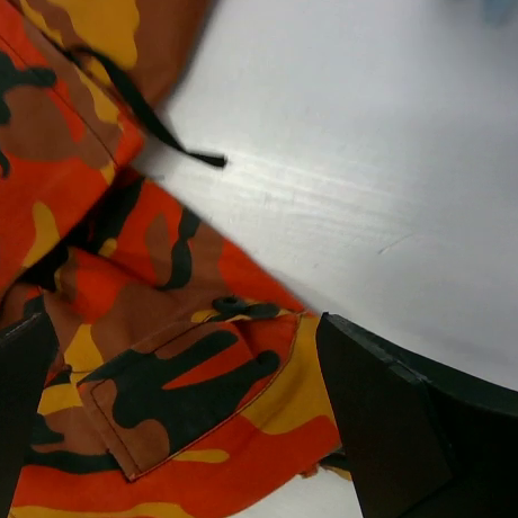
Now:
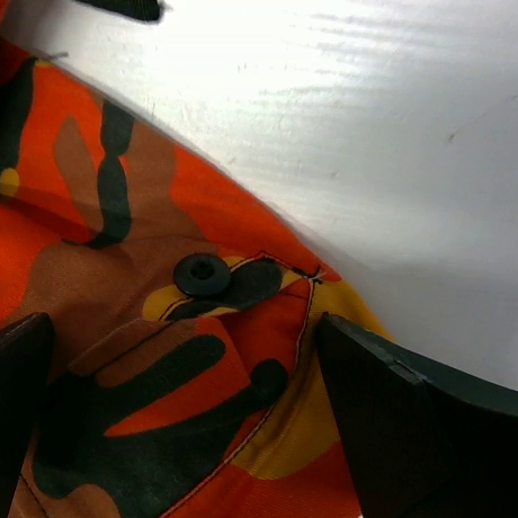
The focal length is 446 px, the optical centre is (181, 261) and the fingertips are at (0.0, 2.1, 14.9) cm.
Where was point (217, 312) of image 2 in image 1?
[236, 318]
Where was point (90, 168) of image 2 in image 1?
[167, 244]
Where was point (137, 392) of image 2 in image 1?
[183, 361]
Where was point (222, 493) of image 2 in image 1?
[235, 434]
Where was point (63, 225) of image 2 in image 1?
[141, 276]
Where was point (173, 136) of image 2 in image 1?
[223, 233]
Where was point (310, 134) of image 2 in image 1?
[303, 241]
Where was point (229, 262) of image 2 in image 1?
[246, 302]
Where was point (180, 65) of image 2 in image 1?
[232, 193]
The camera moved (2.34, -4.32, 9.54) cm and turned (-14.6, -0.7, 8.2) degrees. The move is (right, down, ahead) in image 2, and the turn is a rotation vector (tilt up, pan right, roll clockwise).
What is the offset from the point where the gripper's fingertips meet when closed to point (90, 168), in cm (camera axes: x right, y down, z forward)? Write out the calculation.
Same point in image 1: (167, 244)
Lens distortion: small
With the camera's turn undone = (167, 244) rotated by (14.6, 0.7, -8.2) degrees = (161, 129)
Disparity in x = 161 - 90 = 71 px
Pixels from centre = 161 - 181 = -20 px
Depth = (focal length * move right - pixels from centre * move ahead) / disparity = (446 * 2.34 - (-20) * 9.54) / 71 = (1043.64 - (-190.8)) / 71 = 1234.44 / 71 = 17.4 cm
Right of the camera = (x - centre x) * depth / focal length = (90 - 181) * 17.4 / 446 = -3.6 cm
Down from the camera = (y - centre y) * depth / focal length = (168 - 261) * 17.4 / 446 = -3.6 cm
From the fingertips = (right, down, depth) - fingertips = (-3.6, -3.6, 17.4) - (0.0, 2.1, 14.9) = (-3.6, -5.7, 2.5) cm
Would closing now pinch that exact spot? no
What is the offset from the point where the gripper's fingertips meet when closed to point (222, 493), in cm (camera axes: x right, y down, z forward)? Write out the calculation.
Same point in image 1: (235, 434)
Lens distortion: small
With the camera's turn undone = (235, 434) rotated by (14.6, 0.7, -8.2) degrees = (252, 304)
Disparity in y = 304 - 493 = -189 px
Pixels from centre = 304 - 261 = 43 px
Depth = (focal length * move down - pixels from centre * move ahead) / disparity = (446 * (-4.32) - 43 * 9.54) / (-189) = (-1926.72 - 410.22) / (-189) = -2336.94 / (-189) = 12.4 cm
Right of the camera = (x - centre x) * depth / focal length = (222 - 181) * 12.4 / 446 = 1.1 cm
Down from the camera = (y - centre y) * depth / focal length = (493 - 261) * 12.4 / 446 = 6.5 cm
From the fingertips = (right, down, depth) - fingertips = (1.1, 6.5, 12.4) - (0.0, 2.1, 14.9) = (1.1, 4.4, -2.5) cm
Would closing now pinch that exact spot? maybe
